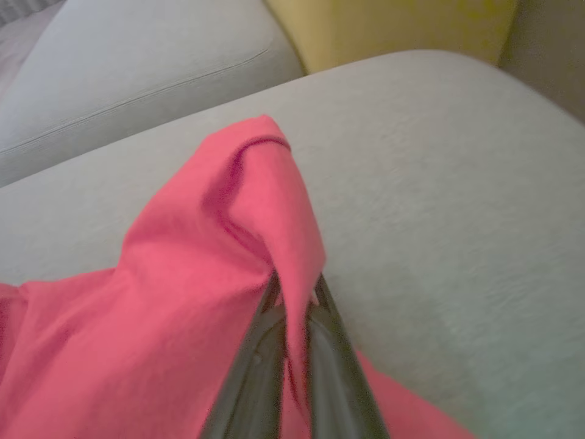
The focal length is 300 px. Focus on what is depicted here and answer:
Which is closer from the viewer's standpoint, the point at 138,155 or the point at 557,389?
the point at 557,389

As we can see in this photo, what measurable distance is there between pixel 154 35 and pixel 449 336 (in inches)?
25.09

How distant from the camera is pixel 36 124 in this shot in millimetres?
477

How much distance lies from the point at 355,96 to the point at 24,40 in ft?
10.028

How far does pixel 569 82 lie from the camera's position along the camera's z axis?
0.417 meters

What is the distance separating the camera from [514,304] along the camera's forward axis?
0.154 meters

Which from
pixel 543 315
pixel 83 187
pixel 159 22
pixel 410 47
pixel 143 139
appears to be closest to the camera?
pixel 543 315

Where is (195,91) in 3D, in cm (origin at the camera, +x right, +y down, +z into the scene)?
(-15.1, -19.9, 48.3)

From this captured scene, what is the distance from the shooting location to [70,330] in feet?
0.493

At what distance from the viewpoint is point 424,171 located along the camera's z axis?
8.69 inches

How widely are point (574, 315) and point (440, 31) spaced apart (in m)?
0.432

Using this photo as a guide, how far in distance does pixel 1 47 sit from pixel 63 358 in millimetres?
3277

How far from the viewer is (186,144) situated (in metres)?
0.291

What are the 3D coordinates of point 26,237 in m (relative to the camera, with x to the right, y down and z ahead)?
(-0.222, 0.015, 0.244)

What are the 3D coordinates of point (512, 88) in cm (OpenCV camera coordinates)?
(20.0, -11.9, 27.7)

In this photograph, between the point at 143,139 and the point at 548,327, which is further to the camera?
the point at 143,139

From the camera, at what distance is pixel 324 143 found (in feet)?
0.839

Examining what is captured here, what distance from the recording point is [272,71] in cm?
50.3

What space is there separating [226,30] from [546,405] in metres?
0.616

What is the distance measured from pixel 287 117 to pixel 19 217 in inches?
10.30

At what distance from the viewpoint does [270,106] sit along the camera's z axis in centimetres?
31.2

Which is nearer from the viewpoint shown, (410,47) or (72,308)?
(72,308)

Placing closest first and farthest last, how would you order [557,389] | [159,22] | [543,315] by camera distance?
[557,389] < [543,315] < [159,22]
